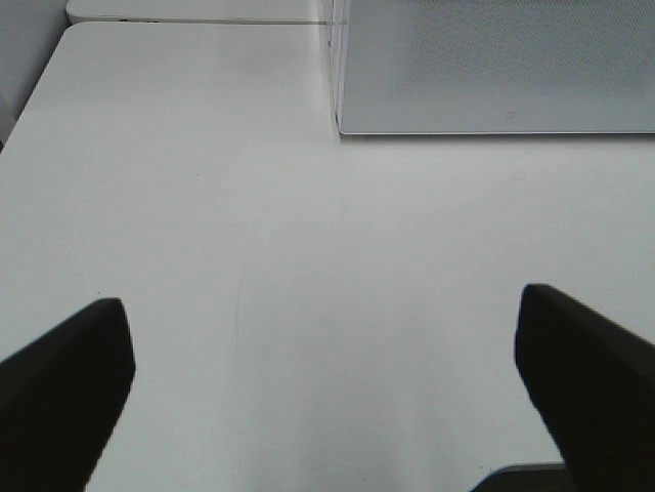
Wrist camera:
### Locate the microwave with one point.
(491, 67)

### Work out how much farther pixel (487, 332) lies from the camera than pixel (239, 467) does. [inches] Just the number.
2.7

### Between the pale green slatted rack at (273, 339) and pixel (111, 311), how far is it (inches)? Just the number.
not visible

